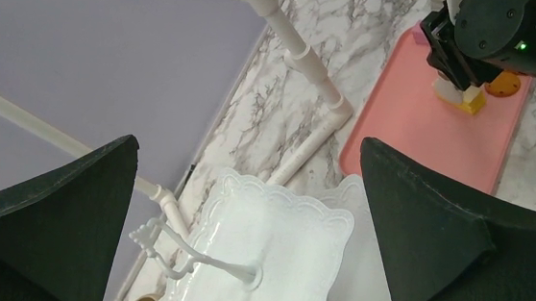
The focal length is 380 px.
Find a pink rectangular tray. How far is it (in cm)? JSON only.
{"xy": [459, 145], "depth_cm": 51.8}
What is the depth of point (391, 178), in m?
0.114
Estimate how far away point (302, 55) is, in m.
0.544
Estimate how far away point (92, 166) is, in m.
0.111
